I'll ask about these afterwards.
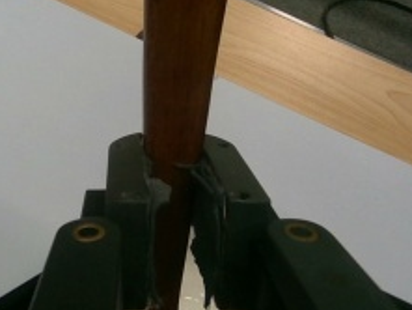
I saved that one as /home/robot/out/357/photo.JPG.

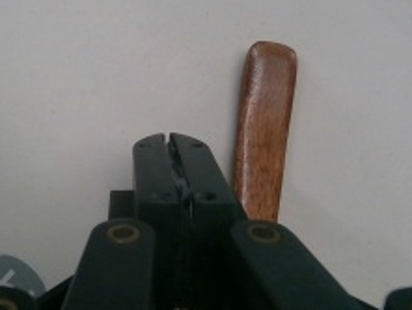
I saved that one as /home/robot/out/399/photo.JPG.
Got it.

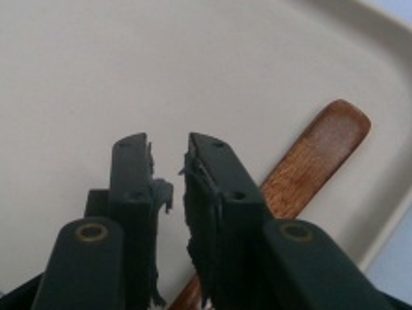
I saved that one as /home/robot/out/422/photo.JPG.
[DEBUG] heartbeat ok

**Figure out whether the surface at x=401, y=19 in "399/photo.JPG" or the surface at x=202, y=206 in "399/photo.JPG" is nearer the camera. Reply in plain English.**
Depth-wise, of the surface at x=202, y=206 in "399/photo.JPG" and the surface at x=401, y=19 in "399/photo.JPG", the nearer is the surface at x=202, y=206 in "399/photo.JPG".

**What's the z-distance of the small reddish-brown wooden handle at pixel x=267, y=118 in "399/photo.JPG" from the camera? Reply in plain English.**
Looking through the camera, the small reddish-brown wooden handle at pixel x=267, y=118 in "399/photo.JPG" is about 13.5 centimeters away.

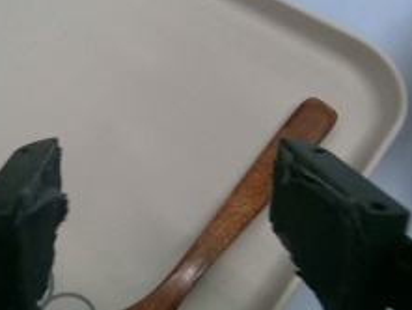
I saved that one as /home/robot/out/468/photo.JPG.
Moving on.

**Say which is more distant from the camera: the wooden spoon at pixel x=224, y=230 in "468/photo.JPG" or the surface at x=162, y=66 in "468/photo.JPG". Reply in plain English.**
Of the two, the wooden spoon at pixel x=224, y=230 in "468/photo.JPG" and the surface at x=162, y=66 in "468/photo.JPG", the farther is the surface at x=162, y=66 in "468/photo.JPG".

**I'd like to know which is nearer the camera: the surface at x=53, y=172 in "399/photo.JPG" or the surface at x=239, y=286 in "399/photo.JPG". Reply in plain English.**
In the comparison between the surface at x=53, y=172 in "399/photo.JPG" and the surface at x=239, y=286 in "399/photo.JPG", the closer to the camera is the surface at x=239, y=286 in "399/photo.JPG".

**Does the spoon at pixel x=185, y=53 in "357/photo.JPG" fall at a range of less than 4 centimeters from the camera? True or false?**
false

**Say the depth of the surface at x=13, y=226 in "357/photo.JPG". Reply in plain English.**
The surface at x=13, y=226 in "357/photo.JPG" appears at a camera distance of 23.4 centimeters.

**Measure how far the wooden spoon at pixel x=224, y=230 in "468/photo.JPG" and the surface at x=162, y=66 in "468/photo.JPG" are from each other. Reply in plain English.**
The wooden spoon at pixel x=224, y=230 in "468/photo.JPG" and the surface at x=162, y=66 in "468/photo.JPG" are 8.5 centimeters apart.

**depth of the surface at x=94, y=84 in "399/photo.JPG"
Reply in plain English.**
The distance between the lens and the surface at x=94, y=84 in "399/photo.JPG" is 13.5 centimeters.

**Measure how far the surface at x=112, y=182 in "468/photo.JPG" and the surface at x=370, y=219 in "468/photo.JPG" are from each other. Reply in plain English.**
distance from the surface at x=112, y=182 in "468/photo.JPG" to the surface at x=370, y=219 in "468/photo.JPG" is roughly 11.2 centimeters

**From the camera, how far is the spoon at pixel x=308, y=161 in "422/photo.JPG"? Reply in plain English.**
Seen from the camera, the spoon at pixel x=308, y=161 in "422/photo.JPG" lies at a depth of 14.2 centimeters.

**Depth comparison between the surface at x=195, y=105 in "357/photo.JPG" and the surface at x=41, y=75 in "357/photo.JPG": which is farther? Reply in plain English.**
Of the surface at x=195, y=105 in "357/photo.JPG" and the surface at x=41, y=75 in "357/photo.JPG", the one with the larger depth is the surface at x=41, y=75 in "357/photo.JPG".

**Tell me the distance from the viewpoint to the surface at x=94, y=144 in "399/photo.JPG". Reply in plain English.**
The camera is separated from the surface at x=94, y=144 in "399/photo.JPG" by 12.9 centimeters.

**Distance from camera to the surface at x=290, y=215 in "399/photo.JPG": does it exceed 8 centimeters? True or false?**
true

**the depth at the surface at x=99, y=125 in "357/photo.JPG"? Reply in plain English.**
From the lens, the surface at x=99, y=125 in "357/photo.JPG" is about 27.1 centimeters away.

